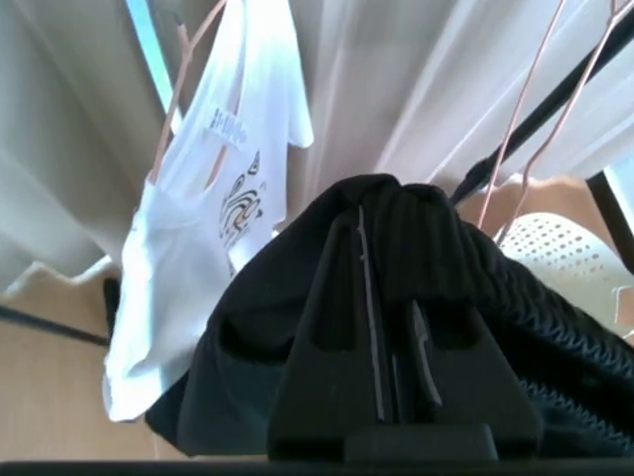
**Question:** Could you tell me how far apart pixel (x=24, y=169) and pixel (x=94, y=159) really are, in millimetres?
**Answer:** 99 millimetres.

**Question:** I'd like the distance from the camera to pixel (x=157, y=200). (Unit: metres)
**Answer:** 0.305 metres.

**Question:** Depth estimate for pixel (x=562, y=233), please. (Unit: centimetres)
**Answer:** 119.4 centimetres.

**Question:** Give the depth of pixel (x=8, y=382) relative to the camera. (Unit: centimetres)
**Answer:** 119.4 centimetres.

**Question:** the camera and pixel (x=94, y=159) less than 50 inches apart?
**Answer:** Yes.

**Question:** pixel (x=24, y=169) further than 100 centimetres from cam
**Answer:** No.

